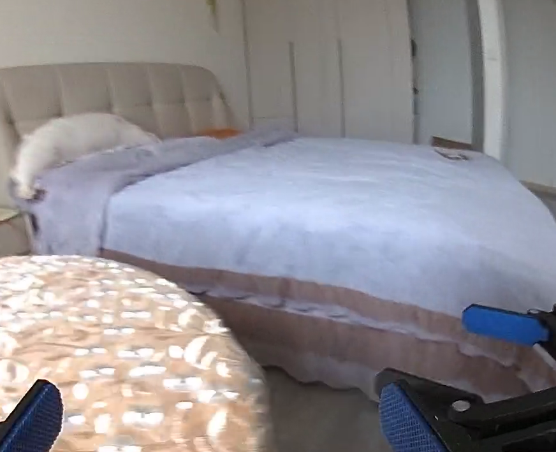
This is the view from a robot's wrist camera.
- How much farther from the camera is the surface at column 322, row 46 than the surface at column 391, row 234?
- 7.9 feet.
- Compare the depth of the surface at column 502, row 111 and the surface at column 354, row 399. Which is farther?
- The surface at column 502, row 111.
- Estimate how far from the lens the surface at column 370, row 323 is.
- 2.9 feet.
- Would you say the surface at column 445, row 94 or the surface at column 222, row 174 is farther from the camera?
- The surface at column 445, row 94.
- Distance of the surface at column 354, row 399 relative to the surface at column 322, row 46?
- 10.1 feet.
